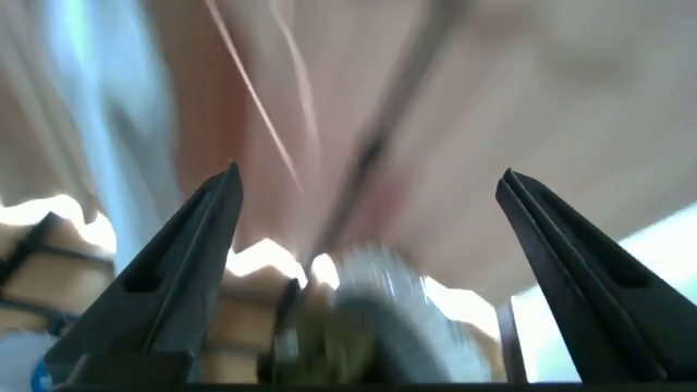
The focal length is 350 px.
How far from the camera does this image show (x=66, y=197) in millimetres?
918

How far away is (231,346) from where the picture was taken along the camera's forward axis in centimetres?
95.4

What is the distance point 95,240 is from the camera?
968mm

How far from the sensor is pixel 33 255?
2.970 feet

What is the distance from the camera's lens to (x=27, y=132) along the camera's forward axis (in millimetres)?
707

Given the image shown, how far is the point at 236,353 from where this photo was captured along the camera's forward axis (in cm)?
95.1

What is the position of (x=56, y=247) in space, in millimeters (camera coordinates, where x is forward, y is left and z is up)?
(931, 776, -134)

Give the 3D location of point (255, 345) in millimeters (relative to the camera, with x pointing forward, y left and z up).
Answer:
(979, 254, -413)

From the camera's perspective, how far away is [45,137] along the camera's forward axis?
0.718m

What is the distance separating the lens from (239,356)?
3.114 feet

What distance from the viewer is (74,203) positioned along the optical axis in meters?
0.929
